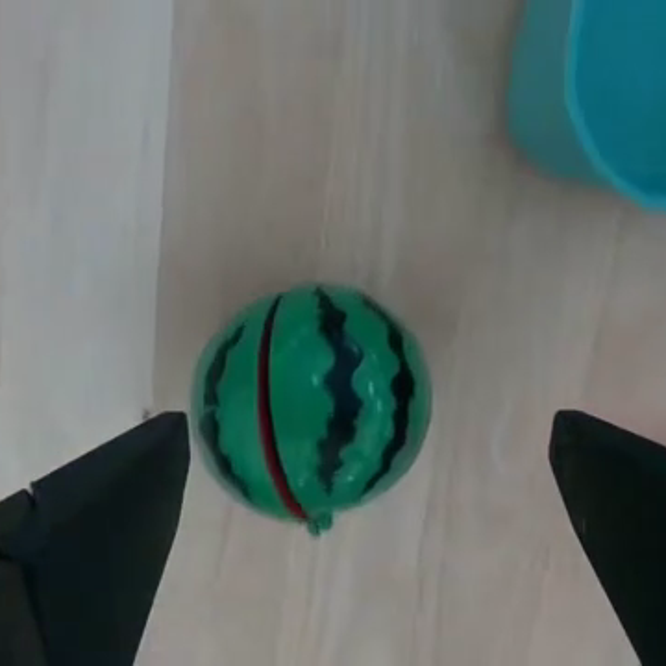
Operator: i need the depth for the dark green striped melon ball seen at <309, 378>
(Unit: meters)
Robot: Around 0.133m.
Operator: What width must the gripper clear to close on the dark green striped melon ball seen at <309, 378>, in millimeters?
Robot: Looks like 57mm.
